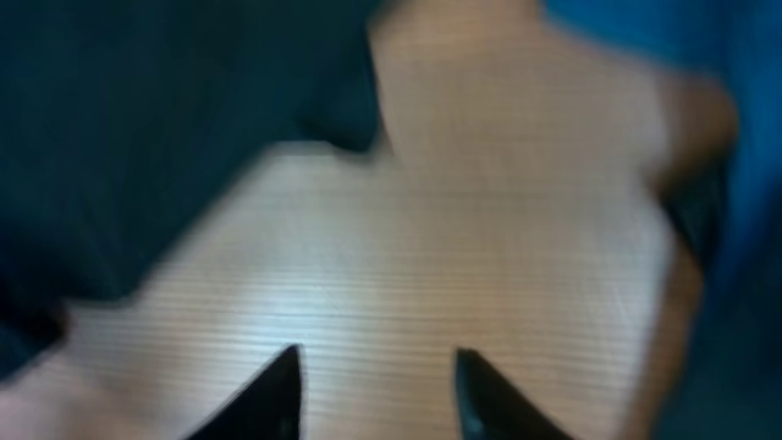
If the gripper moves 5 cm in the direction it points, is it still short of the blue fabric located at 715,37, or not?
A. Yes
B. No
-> A
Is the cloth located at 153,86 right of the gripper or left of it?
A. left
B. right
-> A
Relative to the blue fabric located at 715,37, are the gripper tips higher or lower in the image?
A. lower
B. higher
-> A
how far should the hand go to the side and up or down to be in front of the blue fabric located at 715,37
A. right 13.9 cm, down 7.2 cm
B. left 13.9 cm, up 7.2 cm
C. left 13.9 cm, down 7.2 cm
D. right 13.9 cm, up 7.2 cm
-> D
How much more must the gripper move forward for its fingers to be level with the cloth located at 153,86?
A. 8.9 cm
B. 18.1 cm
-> B
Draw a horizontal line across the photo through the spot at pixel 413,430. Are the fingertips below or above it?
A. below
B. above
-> B
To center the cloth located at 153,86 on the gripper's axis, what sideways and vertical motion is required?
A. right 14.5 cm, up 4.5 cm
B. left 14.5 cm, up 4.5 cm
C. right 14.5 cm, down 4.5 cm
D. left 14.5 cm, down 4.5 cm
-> B
